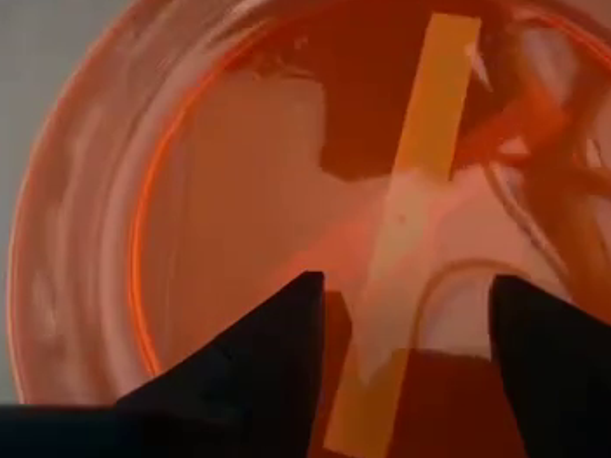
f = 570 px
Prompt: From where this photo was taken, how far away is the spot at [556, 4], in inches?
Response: 5.3

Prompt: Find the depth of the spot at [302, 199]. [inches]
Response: 5.3

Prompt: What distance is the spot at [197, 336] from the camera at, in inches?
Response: 5.2

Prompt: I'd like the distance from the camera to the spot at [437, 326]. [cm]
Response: 12.0

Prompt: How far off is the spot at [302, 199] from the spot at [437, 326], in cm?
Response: 4.3

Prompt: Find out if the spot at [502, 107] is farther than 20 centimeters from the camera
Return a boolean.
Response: False

